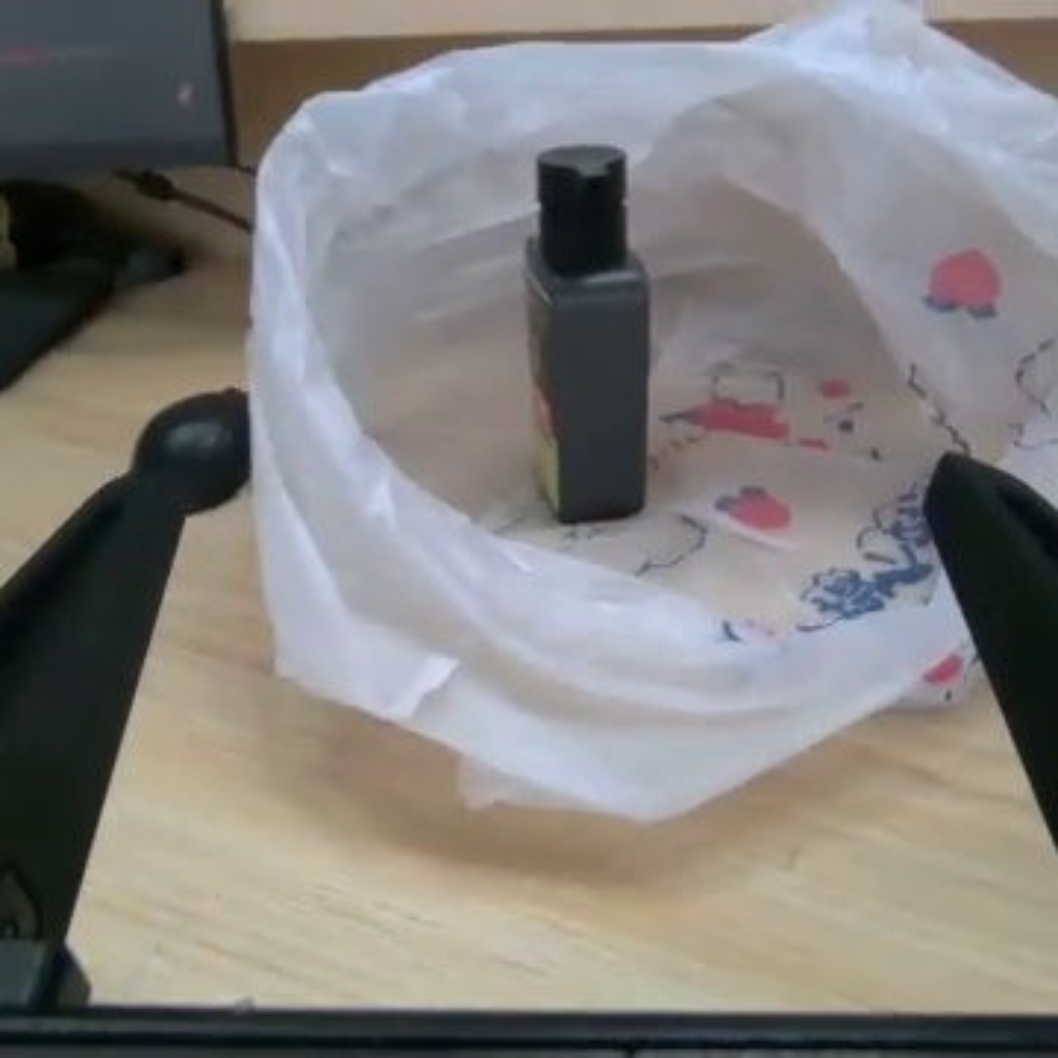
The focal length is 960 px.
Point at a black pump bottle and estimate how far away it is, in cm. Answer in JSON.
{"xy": [586, 339], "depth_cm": 34.6}
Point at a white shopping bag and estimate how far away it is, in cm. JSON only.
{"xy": [730, 633], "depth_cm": 30.6}
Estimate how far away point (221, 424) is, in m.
0.441
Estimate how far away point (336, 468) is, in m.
0.275
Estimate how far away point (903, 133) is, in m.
0.338
